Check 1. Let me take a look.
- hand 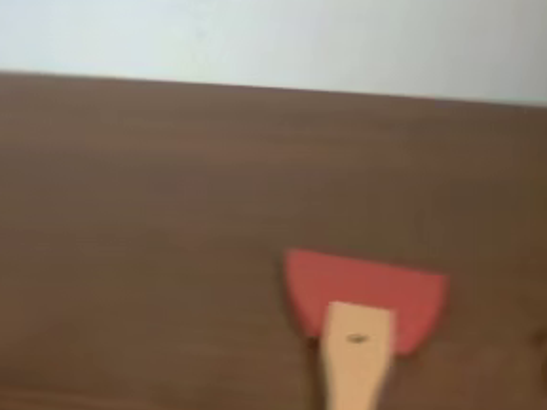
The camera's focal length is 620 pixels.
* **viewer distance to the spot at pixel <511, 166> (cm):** 51.8
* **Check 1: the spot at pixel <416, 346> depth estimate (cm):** 34.3
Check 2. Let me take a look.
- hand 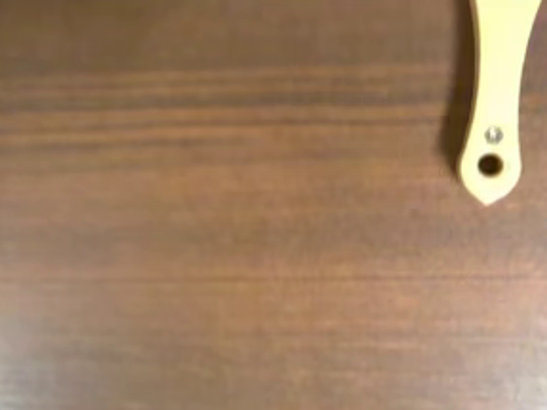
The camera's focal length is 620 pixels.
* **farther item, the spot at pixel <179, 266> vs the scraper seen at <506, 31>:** spot at pixel <179, 266>
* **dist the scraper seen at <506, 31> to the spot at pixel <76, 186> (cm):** 21.7
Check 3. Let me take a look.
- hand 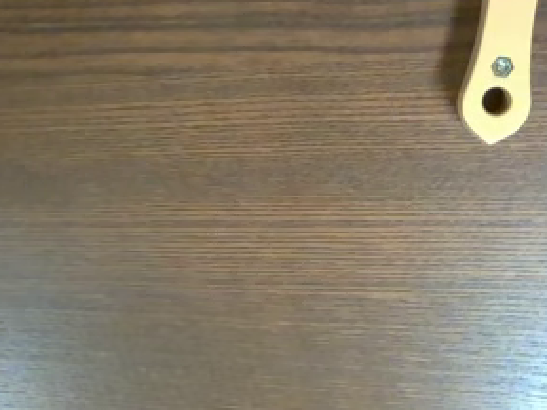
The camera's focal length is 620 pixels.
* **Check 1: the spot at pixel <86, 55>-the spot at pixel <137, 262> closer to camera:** spot at pixel <137, 262>
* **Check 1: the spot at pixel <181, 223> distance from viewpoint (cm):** 42.5
